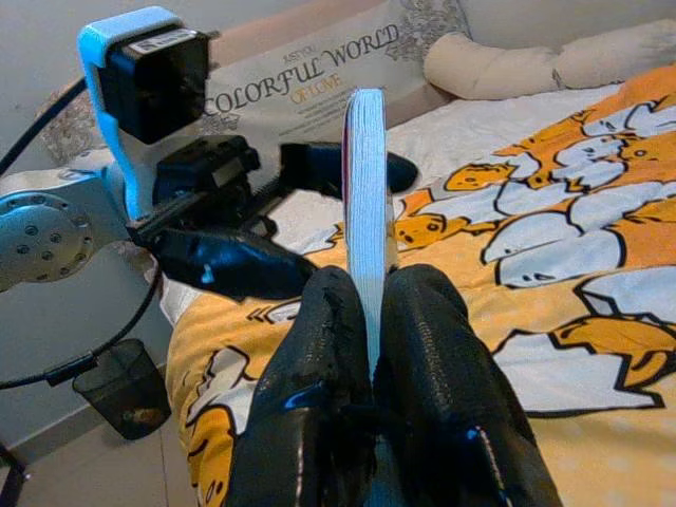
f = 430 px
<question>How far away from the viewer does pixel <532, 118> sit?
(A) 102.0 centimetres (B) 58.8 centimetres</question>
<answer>A</answer>
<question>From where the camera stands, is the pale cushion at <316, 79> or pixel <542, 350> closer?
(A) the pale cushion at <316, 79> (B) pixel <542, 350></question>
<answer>B</answer>
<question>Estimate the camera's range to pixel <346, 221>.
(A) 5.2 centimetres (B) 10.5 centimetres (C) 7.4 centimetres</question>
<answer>B</answer>
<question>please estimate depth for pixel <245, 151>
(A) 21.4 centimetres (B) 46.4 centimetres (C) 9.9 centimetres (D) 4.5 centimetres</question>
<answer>A</answer>
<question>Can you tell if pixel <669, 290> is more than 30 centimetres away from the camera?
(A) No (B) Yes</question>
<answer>B</answer>
